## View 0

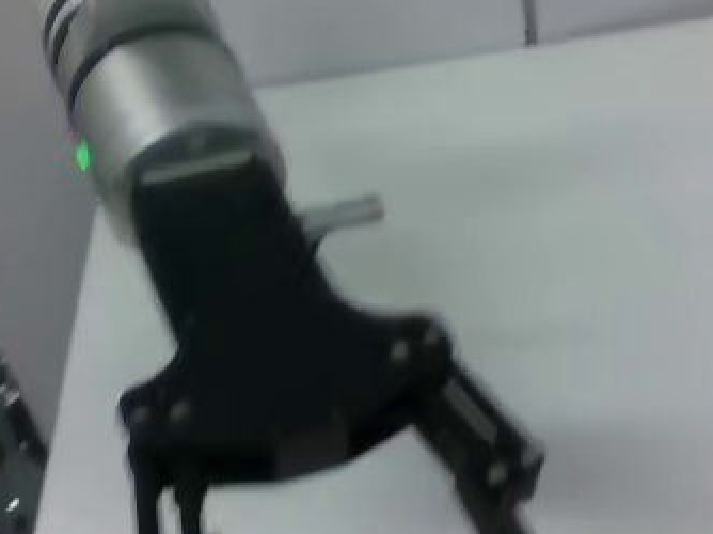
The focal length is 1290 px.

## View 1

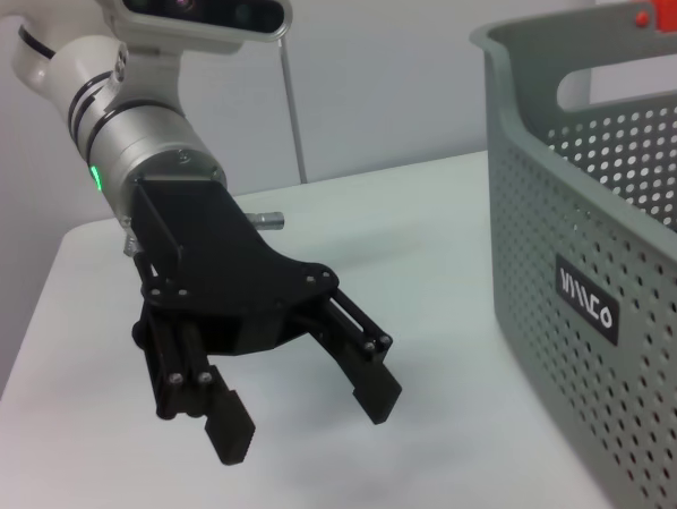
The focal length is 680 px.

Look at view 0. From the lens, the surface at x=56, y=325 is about 89.9 cm away.
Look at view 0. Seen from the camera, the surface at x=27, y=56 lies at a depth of 75.0 cm.
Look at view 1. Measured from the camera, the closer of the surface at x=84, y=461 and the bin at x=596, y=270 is the bin at x=596, y=270.
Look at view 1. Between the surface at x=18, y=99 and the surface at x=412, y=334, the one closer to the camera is the surface at x=412, y=334.
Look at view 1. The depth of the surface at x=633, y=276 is 26.4 cm.
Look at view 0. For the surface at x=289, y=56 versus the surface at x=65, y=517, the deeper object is the surface at x=289, y=56.
